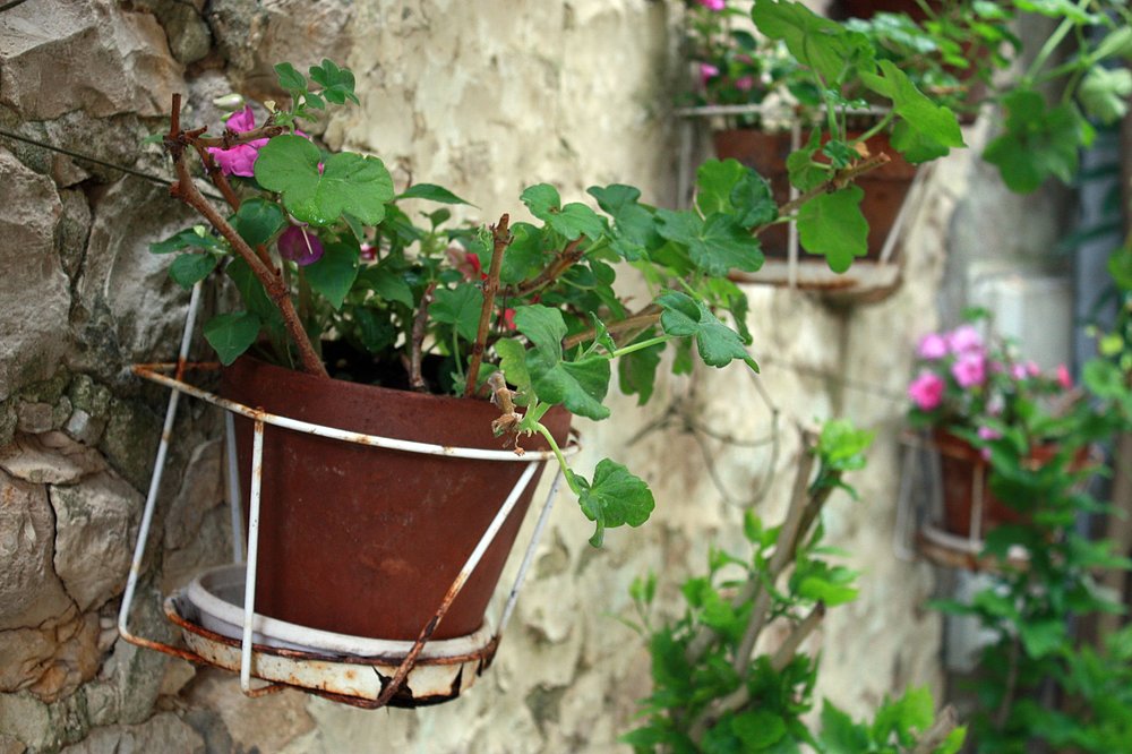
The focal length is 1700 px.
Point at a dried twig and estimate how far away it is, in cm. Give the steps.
Position in the image: (238, 243)
Opposite edges: (174, 94), (324, 375)
Apparent size = √((324 − 174)² + (375 − 94)²) = 319 px
Real size ≈ 17.5 cm
Depth = focal length × real size / apparent size = 1700 × 17.5 / 319 = 93.3 cm
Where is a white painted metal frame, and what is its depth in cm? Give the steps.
Position in the image: (254, 500)
Opposite edges: (152, 480), (539, 534)
Apparent size = √((539 − 152)² + (534 − 480)²) = 391 px
Real size ≈ 22.5 cm
Depth = focal length × real size / apparent size = 1700 × 22.5 / 391 = 97.8 cm
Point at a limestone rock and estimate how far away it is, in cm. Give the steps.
Position in the image: (95, 537)
Opposite edges: (87, 609), (101, 473)
Apparent size = √((101 − 87)² + (609 − 473)²) = 137 px
Real size ≈ 8.3 cm
Depth = focal length × real size / apparent size = 1700 × 8.3 / 137 = 103.0 cm
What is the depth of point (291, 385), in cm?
96.7
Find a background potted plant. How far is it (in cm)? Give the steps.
Position in the image: (983, 412)
Opposite edges: (978, 317), (978, 537)
Apparent size = 537 − 317 = 220 px
Real size ≈ 28.9 cm
Depth = focal length × real size / apparent size = 1700 × 28.9 / 220 = 223.3 cm
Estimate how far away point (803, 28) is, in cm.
107.9
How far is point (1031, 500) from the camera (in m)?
2.152
